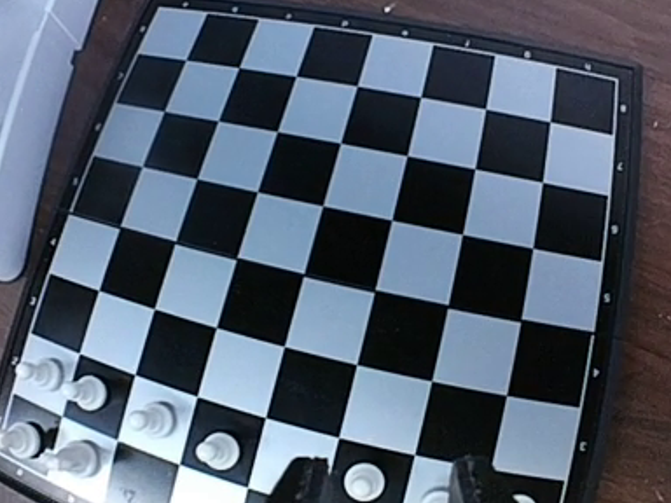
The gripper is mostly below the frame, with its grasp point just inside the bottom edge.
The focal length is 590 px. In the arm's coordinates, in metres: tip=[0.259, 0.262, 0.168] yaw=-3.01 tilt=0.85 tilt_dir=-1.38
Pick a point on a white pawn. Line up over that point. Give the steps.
White pawn: pixel (154, 420)
Spot straight below the gripper: (411, 452)
Offset right in the image ~ -0.107 m
Offset up in the image ~ 0.009 m
Image right, in the arm's axes = (cos(yaw), sin(yaw)) = (cos(-3.01), sin(-3.01)) = (-0.991, -0.131)
Image up, in the arm's axes = (-sin(yaw), cos(yaw)) = (0.131, -0.991)
Move = offset right * image right + offset up * image up = -0.107 * (-0.991, -0.131) + 0.009 * (0.131, -0.991) = (0.107, 0.005) m
Target = tip + move = (0.259, 0.262) + (0.107, 0.005) = (0.366, 0.267) m
Length of the move = sqrt(0.107**2 + 0.005**2) = 0.107 m
Lined up already (within 0.02 m)? 0.107 >= 0.02, so no
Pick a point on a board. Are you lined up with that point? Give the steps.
Board: pixel (341, 240)
Spot straight below the gripper: (411, 452)
Offset right in the image ~ -0.028 m
Offset up in the image ~ 0.091 m
Image right, in the arm's axes = (cos(yaw), sin(yaw)) = (cos(-3.01), sin(-3.01)) = (-0.991, -0.131)
Image up, in the arm's axes = (-sin(yaw), cos(yaw)) = (0.131, -0.991)
Move = offset right * image right + offset up * image up = -0.028 * (-0.991, -0.131) + 0.091 * (0.131, -0.991) = (0.040, -0.087) m
Target = tip + move = (0.259, 0.262) + (0.040, -0.087) = (0.299, 0.175) m
Length of the move = sqrt(0.040**2 + (-0.087)**2) = 0.096 m
Lined up (within 0.02 m)? 0.096 >= 0.02, so no
